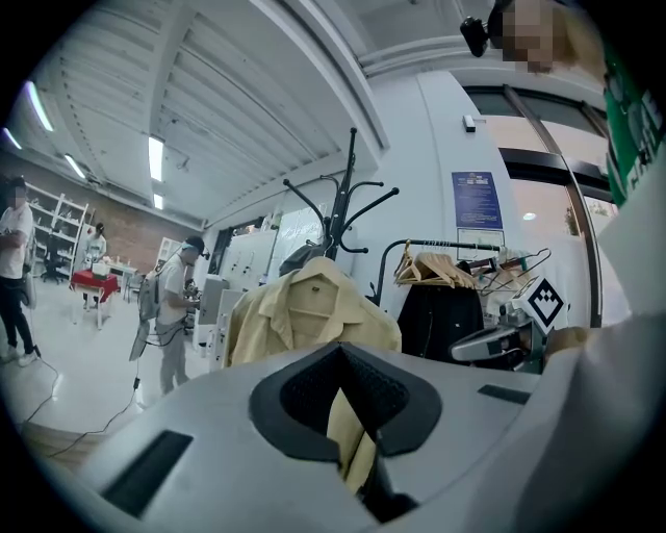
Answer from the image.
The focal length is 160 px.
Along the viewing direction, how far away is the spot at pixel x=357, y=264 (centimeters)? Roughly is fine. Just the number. 114
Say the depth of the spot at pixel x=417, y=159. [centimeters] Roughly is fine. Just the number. 107
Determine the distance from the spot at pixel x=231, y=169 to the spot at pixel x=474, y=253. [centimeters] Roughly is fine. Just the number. 298
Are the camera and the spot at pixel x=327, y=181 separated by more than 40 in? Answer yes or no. Yes
